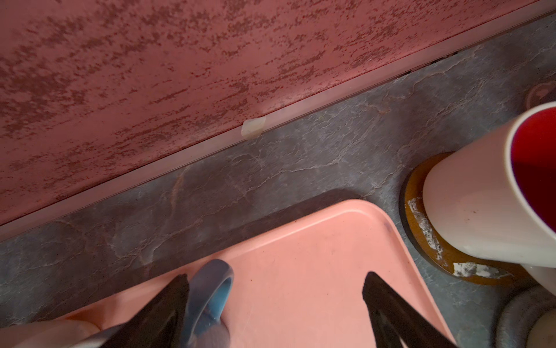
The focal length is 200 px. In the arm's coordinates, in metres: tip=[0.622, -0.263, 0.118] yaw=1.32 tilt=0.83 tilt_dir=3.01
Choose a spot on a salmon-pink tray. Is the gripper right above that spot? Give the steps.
Salmon-pink tray: at (296, 303)
Where the gripper would land: (287, 269)
Gap right in the picture ≈ 0.008 m
Gap up in the picture ≈ -0.026 m
Picture right, in the arm's axes = (cos(yaw), sin(yaw)) = (cos(1.32), sin(1.32)) = (0.248, 0.969)
Picture up, in the arm's axes = (-sin(yaw), cos(yaw)) = (-0.969, 0.248)
Move = gap right × picture right + gap up × picture up = 0.008 × (0.248, 0.969) + (-0.026) × (-0.969, 0.248) = (0.027, 0.001) m
Target = tip + move = (0.622, -0.263) + (0.027, 0.001) = (0.649, -0.262) m
Distance to move = √(0.027² + 0.001²) = 0.027 m
Lined up (within 0.02 m)? 0.027 ≥ 0.02, so no
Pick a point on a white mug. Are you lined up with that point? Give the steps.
White mug: at (489, 190)
Where the gripper would land: (287, 269)
Gap right in the picture ≈ 0.121 m
Gap up in the picture ≈ 0.044 m
Picture right, in the arm's axes = (cos(yaw), sin(yaw)) = (cos(1.32), sin(1.32)) = (0.248, 0.969)
Picture up, in the arm's axes = (-sin(yaw), cos(yaw)) = (-0.969, 0.248)
Move = gap right × picture right + gap up × picture up = 0.121 × (0.248, 0.969) + 0.044 × (-0.969, 0.248) = (-0.013, 0.128) m
Target = tip + move = (0.622, -0.263) + (-0.013, 0.128) = (0.609, -0.135) m
Distance to move = √((-0.013)² + 0.128²) = 0.129 m
Lined up (within 0.02 m)? 0.129 ≥ 0.02, so no
